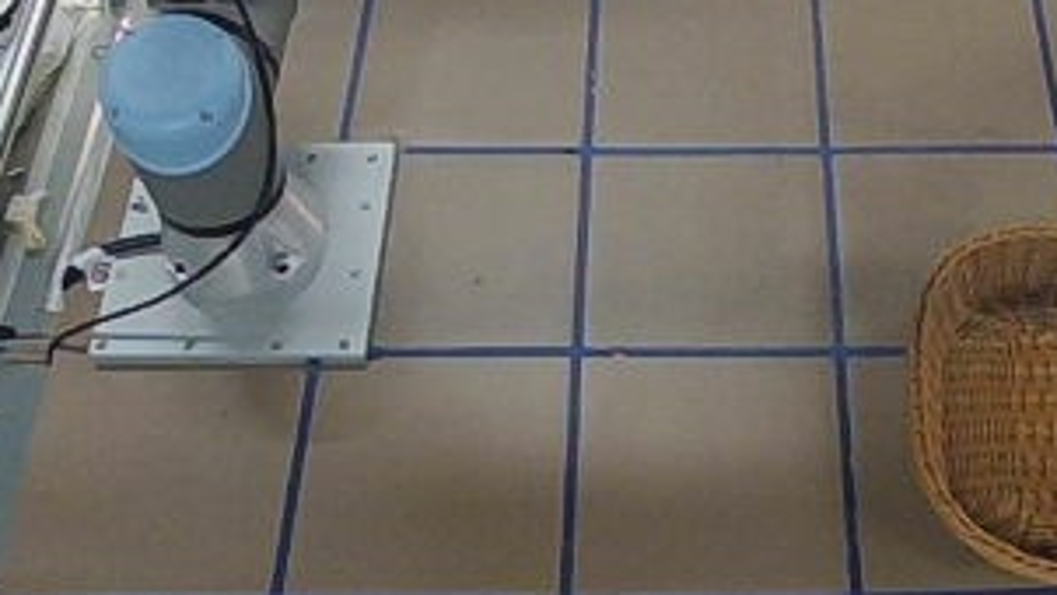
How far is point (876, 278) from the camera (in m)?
1.225
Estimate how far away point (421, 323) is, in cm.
119.9
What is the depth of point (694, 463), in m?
1.127
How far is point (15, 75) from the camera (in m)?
2.251
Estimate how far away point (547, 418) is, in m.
1.148
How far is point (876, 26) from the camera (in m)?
1.390
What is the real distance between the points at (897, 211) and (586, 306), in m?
0.320
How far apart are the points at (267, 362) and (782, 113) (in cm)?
56.5
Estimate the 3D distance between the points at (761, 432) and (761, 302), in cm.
14.0
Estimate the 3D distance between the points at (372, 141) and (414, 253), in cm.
14.6
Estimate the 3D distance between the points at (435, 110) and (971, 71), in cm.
55.8
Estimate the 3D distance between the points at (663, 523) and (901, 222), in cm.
39.3
